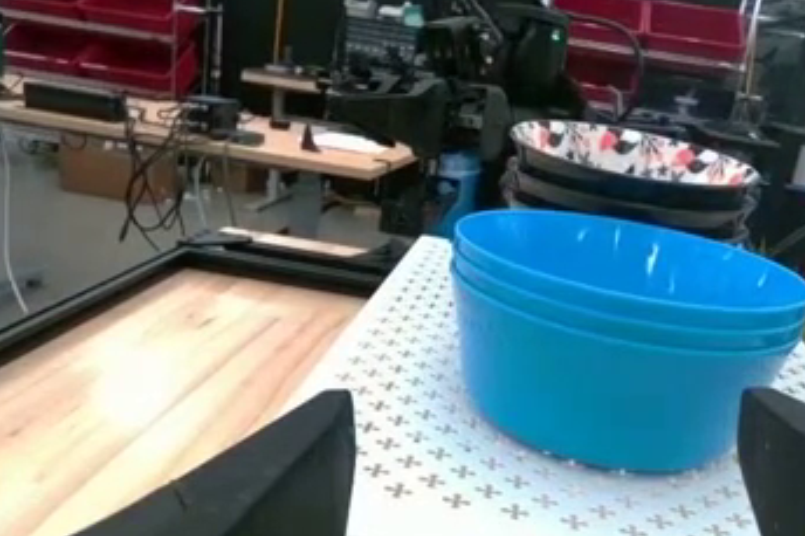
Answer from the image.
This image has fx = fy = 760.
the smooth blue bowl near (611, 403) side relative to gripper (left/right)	right
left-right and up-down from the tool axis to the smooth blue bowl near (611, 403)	26 millimeters right / 50 millimeters down
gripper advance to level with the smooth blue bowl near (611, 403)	102 millimeters
